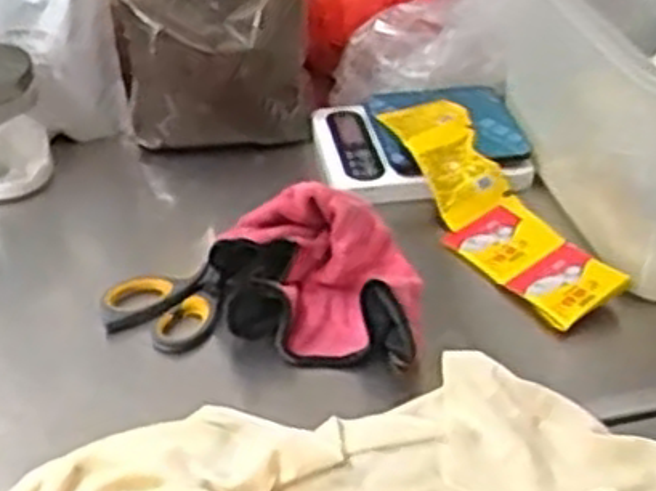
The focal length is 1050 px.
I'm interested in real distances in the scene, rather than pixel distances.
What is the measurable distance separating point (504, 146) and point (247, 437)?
376mm

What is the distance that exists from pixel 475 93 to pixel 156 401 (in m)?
0.41

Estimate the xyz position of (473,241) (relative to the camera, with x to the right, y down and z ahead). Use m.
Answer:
(0.114, -0.003, 0.821)

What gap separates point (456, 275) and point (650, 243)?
0.480ft

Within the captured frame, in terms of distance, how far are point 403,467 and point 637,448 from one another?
144mm

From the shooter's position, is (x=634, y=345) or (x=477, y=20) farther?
(x=477, y=20)

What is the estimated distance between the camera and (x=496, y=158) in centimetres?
87.5

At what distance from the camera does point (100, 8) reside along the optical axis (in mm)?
949

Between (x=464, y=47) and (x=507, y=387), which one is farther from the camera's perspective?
(x=464, y=47)

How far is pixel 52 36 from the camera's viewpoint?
2.959ft

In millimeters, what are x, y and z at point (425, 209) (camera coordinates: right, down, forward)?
(81, -30, 871)

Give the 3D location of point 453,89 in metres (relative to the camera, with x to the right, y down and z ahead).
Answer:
(0.111, -0.139, 0.937)

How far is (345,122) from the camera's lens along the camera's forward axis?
95.5 centimetres

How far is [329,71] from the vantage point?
1.02m

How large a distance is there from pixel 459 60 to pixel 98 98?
1.073ft

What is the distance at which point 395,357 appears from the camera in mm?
723

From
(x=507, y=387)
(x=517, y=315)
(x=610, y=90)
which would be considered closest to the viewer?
(x=507, y=387)

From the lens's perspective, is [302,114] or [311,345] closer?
[311,345]

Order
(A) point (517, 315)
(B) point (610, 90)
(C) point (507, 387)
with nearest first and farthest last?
(C) point (507, 387) → (A) point (517, 315) → (B) point (610, 90)

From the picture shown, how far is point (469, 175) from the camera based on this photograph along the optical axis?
856mm

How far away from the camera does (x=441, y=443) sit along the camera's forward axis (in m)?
0.65

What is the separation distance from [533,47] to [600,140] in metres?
0.11

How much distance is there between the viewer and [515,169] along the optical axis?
873 mm
